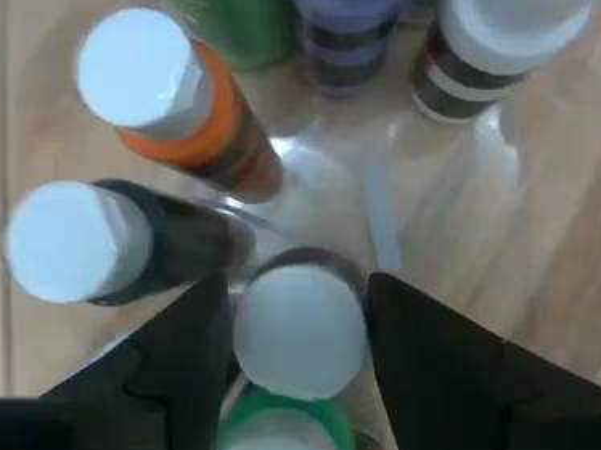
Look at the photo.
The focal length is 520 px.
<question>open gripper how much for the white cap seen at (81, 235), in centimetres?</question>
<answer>3.2 cm</answer>
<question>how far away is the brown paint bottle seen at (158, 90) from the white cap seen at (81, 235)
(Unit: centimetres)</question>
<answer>3.5 cm</answer>
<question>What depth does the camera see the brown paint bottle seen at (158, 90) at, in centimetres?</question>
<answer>11.3 cm</answer>
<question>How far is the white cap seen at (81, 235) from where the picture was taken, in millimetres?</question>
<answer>112 mm</answer>
